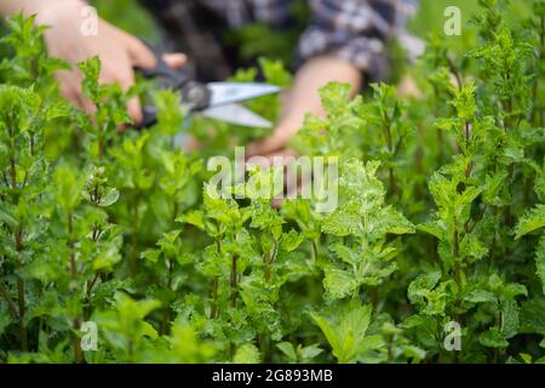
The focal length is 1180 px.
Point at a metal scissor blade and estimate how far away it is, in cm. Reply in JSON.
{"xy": [237, 92], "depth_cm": 139.6}
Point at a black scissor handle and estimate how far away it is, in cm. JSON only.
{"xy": [173, 83], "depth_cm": 138.9}
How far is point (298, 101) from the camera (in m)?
1.764
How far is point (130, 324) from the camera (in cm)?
92.7
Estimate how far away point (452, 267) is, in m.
1.054
